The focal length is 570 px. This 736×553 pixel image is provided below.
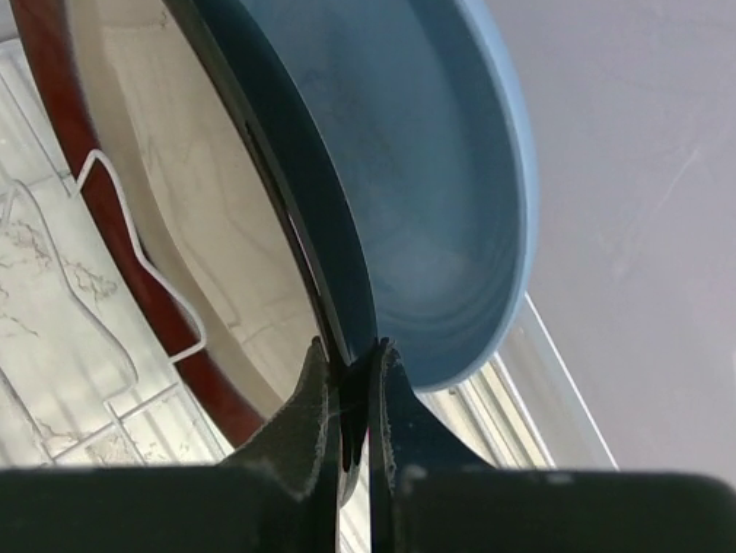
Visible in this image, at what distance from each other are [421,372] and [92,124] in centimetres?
16.5

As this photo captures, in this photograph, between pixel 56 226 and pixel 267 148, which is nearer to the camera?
pixel 267 148

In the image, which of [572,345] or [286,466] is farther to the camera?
[572,345]

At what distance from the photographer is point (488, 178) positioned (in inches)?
6.31

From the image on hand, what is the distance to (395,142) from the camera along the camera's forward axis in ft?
0.632

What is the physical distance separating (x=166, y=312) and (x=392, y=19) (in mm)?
172

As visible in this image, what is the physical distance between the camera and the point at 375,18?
17.2 cm

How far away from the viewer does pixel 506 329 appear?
17.5cm

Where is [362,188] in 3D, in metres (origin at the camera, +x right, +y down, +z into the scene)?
(-0.002, -0.033, 0.218)

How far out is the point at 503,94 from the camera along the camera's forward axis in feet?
0.458

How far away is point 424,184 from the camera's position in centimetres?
18.9

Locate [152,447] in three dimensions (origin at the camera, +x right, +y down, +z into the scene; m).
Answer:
(-0.106, 0.084, 0.277)

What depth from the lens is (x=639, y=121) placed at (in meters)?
0.242

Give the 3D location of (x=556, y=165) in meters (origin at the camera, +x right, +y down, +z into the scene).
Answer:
(0.095, -0.056, 0.287)

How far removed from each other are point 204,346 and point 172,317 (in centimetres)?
2.2

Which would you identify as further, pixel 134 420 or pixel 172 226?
pixel 134 420

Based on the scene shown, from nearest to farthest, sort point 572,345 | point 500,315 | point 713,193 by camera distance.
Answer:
point 500,315 < point 713,193 < point 572,345

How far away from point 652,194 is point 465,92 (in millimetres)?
143

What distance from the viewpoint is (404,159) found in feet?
0.634

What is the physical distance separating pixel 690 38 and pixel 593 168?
0.234 feet

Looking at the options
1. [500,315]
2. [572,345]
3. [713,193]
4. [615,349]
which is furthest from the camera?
[572,345]

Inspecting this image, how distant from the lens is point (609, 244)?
285 millimetres

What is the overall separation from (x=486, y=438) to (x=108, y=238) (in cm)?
25.0
